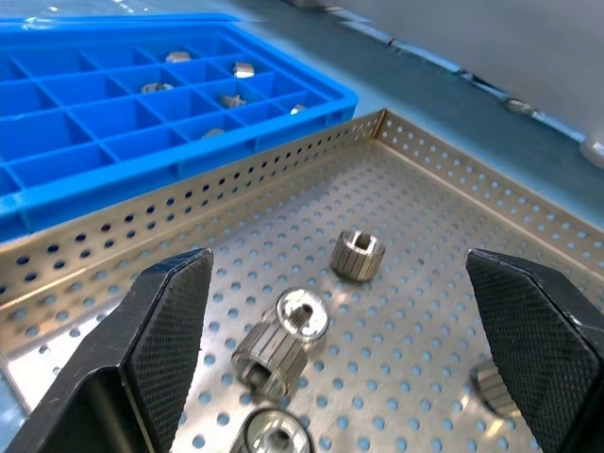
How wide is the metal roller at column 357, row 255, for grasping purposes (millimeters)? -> 34 mm or so.
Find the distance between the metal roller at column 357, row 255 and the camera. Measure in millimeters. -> The metal roller at column 357, row 255 sits about 274 mm away.
